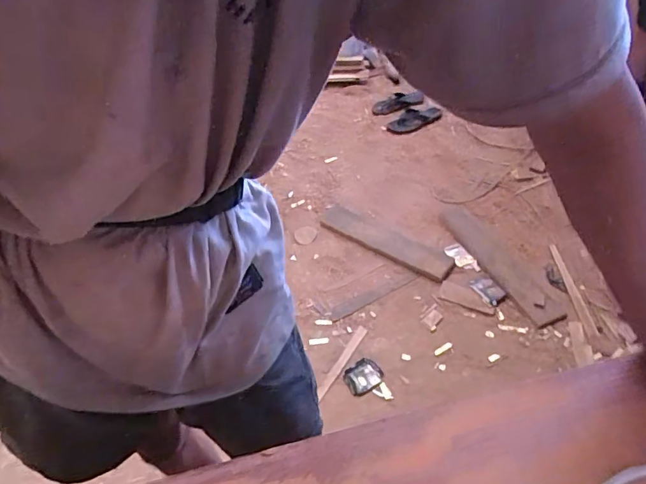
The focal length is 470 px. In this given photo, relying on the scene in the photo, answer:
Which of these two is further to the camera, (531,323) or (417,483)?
(531,323)

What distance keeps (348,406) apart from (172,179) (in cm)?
112.6

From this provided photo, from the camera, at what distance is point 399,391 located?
132.9 cm

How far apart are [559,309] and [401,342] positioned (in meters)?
0.495

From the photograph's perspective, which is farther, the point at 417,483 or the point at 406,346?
the point at 406,346

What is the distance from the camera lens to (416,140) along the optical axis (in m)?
2.200

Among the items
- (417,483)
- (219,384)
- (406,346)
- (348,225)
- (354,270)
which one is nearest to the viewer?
(417,483)

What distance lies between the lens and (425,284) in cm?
158.3

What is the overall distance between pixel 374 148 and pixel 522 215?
75.6cm

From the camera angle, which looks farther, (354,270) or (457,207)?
(457,207)

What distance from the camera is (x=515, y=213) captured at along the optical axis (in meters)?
1.811

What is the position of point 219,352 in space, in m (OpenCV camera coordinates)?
(-0.118, 0.126, 0.540)

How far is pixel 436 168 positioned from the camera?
204.1 cm

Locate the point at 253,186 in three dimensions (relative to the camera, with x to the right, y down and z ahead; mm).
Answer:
(-76, -61, 520)

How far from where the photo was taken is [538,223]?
1.725m

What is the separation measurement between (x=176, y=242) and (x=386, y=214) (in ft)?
4.906

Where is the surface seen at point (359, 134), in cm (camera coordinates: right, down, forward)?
(17.7, -52.1, 228.4)

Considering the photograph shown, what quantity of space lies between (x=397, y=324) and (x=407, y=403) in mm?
264

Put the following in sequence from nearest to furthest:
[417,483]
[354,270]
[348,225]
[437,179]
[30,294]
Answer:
[417,483] → [30,294] → [354,270] → [348,225] → [437,179]

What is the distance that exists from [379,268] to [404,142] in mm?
809

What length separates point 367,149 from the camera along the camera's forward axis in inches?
87.90

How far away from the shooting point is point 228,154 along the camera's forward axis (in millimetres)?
331

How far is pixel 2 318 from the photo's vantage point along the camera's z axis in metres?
0.443
